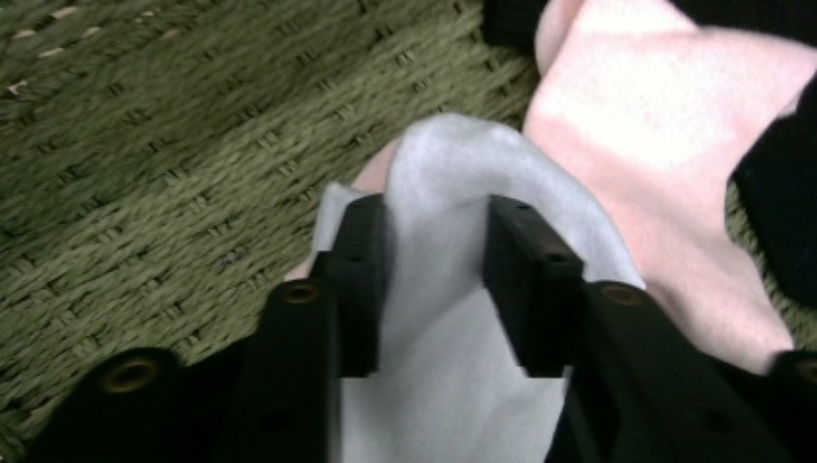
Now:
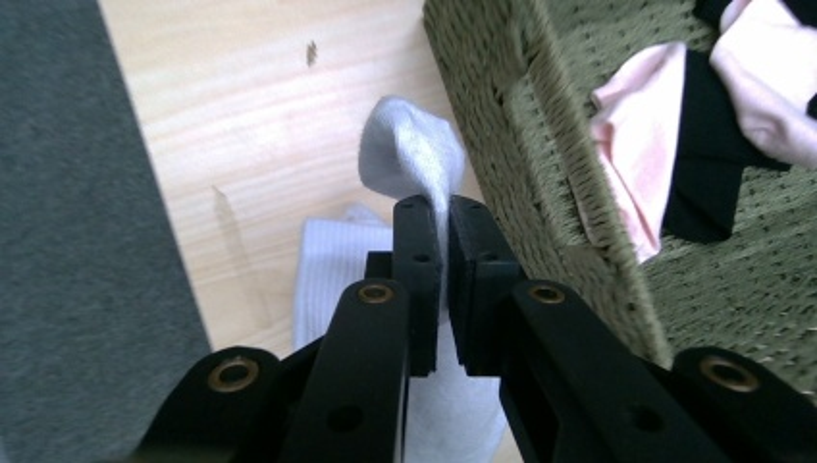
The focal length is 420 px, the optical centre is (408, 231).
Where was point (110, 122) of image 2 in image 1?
out of view
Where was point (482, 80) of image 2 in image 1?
out of view
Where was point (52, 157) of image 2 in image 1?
out of view
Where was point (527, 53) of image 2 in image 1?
out of view
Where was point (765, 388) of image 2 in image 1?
on the gripper
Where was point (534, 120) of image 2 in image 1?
out of view
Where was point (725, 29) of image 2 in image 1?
[546, 69]
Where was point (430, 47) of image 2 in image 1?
out of view
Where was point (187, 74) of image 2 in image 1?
out of view
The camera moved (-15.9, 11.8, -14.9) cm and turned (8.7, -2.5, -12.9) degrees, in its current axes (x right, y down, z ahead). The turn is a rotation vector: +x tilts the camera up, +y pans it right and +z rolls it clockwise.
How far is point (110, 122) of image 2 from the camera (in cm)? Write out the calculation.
Same point in image 1: out of view, so can't triangulate
Depth ≈ 84.5 cm
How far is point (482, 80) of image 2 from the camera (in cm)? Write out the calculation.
Same point in image 1: out of view, so can't triangulate
Depth ≈ 22.0 cm
